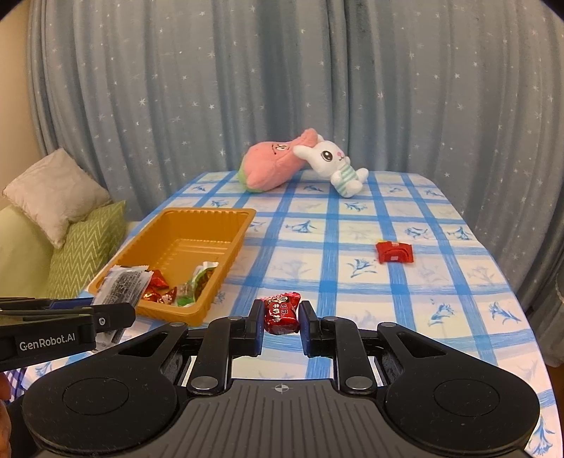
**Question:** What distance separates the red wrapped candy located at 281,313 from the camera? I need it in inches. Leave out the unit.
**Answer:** 5.1

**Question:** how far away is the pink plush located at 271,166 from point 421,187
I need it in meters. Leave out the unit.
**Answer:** 0.439

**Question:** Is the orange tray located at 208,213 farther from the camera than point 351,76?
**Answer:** no

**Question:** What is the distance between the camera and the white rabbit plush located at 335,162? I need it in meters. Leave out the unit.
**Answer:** 0.603

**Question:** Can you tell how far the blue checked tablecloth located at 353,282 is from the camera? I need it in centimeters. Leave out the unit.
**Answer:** 40.2

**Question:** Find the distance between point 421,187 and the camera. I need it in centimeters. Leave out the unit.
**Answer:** 68.4

